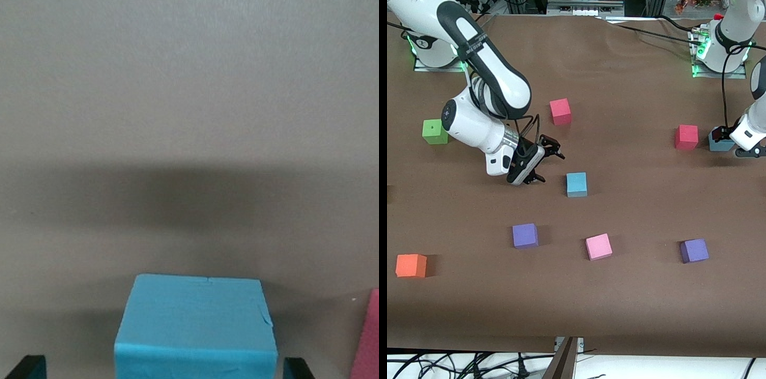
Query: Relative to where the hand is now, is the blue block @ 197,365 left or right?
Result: Right.
